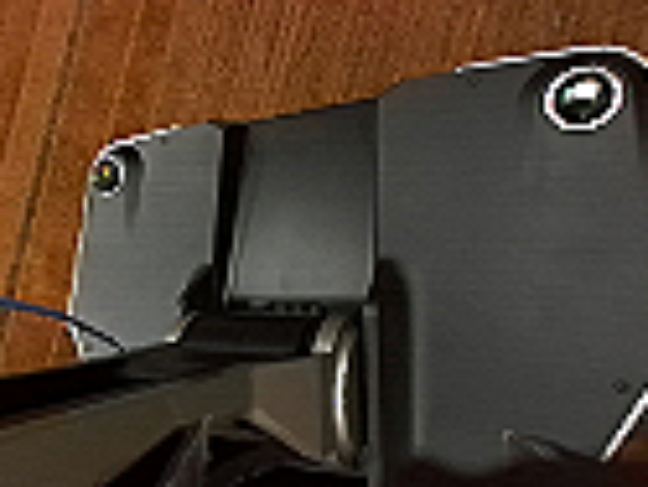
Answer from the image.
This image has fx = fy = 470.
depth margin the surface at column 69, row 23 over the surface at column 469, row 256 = 607 millimetres
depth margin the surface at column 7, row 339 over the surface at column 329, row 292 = 539 millimetres
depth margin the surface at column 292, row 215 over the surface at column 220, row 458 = 243 millimetres
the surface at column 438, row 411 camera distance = 397 millimetres
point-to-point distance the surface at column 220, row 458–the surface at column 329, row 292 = 223 millimetres
